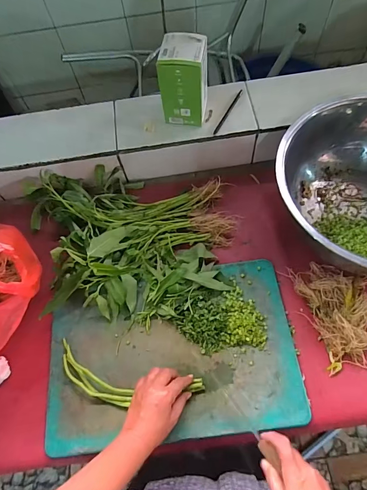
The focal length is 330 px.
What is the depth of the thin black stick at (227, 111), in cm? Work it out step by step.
Edges: (242, 89), (213, 135)
Physical size ~ 11.7 cm
Size in pixels = sqrt((242 - 213)**2 + (135 - 89)**2) = 54 px
Depth = focal length * physical size / size in pixels = 330 * 11.7 / 54 = 71.5 cm
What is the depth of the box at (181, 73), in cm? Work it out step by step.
Edges: (181, 32), (181, 124)
Physical size ~ 18.4 cm
Size in pixels = 124 - 32 = 92 px
Depth = focal length * physical size / size in pixels = 330 * 18.4 / 92 = 66.0 cm
